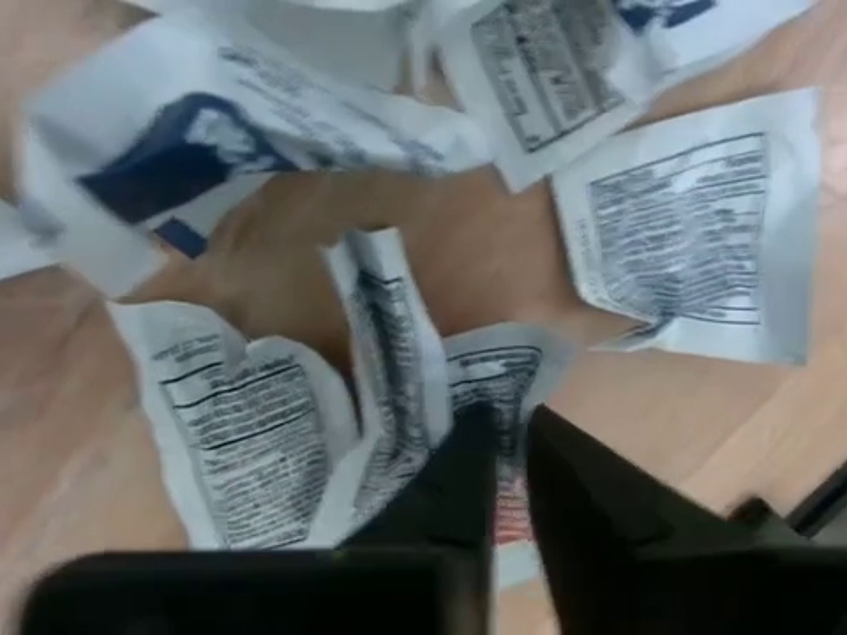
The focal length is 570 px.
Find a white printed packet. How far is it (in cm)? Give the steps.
Position in the image: (687, 203)
Opposite edges: (686, 115), (686, 351)
Span in the image = 351 - 115 = 236 px
Actual span ≈ 4.0 cm
Depth = focal length × actual span / span in the image = 570 × 4.0 / 236 = 9.7 cm
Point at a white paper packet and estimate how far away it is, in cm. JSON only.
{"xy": [189, 113], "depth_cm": 5.5}
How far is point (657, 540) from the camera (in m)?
0.06
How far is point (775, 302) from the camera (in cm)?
10.3
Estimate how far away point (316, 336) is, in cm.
8.8
